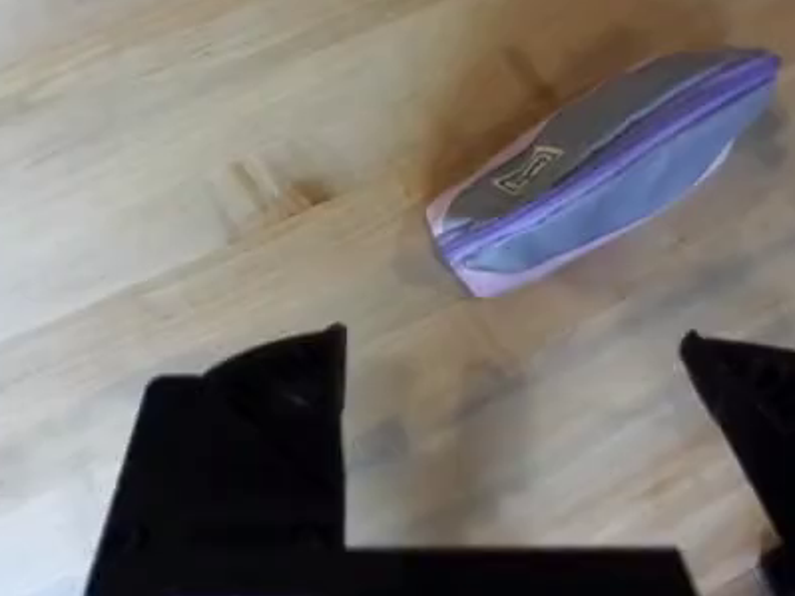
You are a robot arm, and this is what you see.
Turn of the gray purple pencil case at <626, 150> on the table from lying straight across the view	31°
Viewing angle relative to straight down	12°
